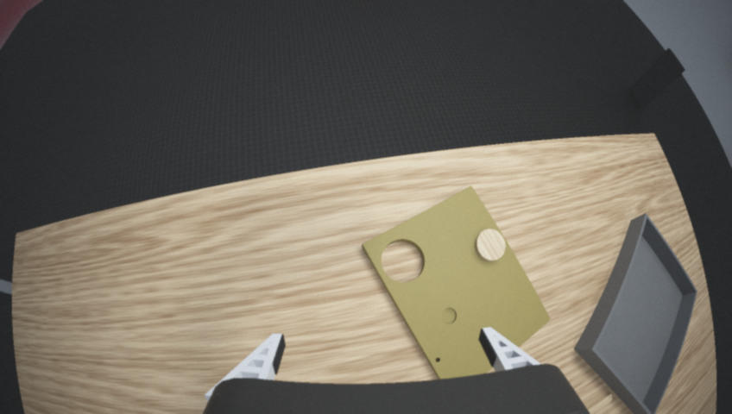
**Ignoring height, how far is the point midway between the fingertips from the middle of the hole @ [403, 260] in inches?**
approximately 3.4 inches

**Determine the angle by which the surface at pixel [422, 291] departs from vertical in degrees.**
approximately 90°

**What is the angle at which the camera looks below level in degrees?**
approximately 69°

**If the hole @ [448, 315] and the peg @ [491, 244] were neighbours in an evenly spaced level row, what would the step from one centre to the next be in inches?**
approximately 3.7 inches

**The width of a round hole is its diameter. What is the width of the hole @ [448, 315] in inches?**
approximately 0.7 inches

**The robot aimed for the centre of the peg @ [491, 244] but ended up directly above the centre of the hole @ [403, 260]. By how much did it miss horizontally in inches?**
approximately 4.1 inches

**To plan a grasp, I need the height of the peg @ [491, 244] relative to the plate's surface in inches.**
approximately 0.3 inches

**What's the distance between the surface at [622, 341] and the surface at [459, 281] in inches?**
approximately 11.7 inches

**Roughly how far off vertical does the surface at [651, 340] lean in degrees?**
approximately 90°

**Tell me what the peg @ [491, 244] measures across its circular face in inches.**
approximately 1.5 inches

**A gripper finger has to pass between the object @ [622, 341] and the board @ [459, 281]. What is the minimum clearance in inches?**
approximately 2.6 inches

